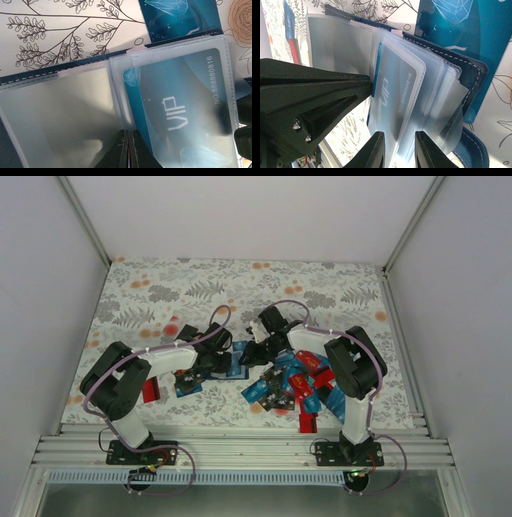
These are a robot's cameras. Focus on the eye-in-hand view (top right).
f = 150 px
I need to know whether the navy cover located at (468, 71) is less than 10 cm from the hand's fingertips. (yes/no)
yes
